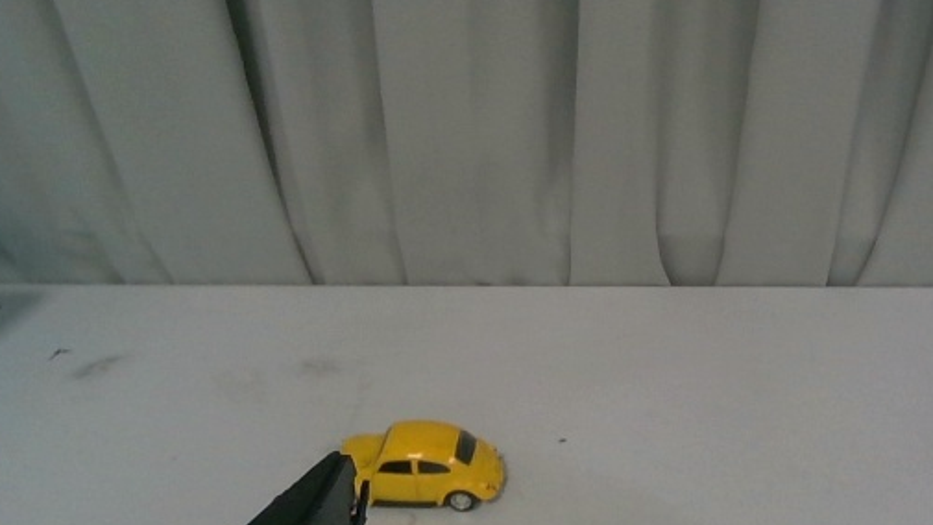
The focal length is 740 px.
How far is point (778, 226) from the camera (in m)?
0.55
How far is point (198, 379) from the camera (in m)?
0.55
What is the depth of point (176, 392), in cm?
53.5
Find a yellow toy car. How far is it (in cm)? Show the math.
Location: (425, 463)
Endpoints: (419, 504), (426, 421)
Size in the image = √((426 - 419)² + (504 - 421)²) = 83 px
True size ≈ 4.4 cm
Distance from the camera = focal length × true size / size in the image = 740 × 4.4 / 83 = 39.2 cm
